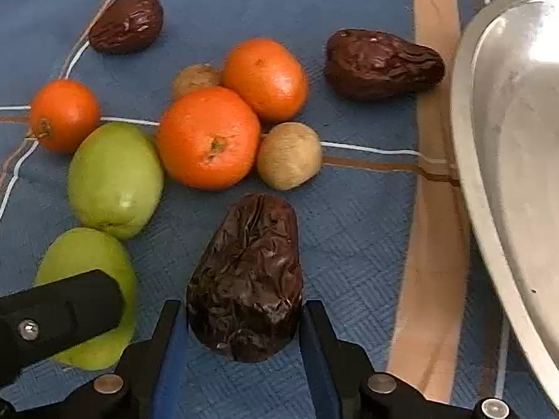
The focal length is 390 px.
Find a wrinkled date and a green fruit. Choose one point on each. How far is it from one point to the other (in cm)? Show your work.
Wrinkled date: pixel (369, 64), depth ~ 14.0 cm
Green fruit: pixel (116, 175), depth ~ 13.4 cm
Difference across the image ~ 10.6 cm
Depth difference = 14.0 - 13.4 = 0.6 cm
Distance = sqrt(difference across the image**2 + depth difference**2) = sqrt(10.6**2 + 0.6**2) = 10.6 cm
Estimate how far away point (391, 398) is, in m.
0.068
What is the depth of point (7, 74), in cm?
22.1
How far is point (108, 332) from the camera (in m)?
0.119
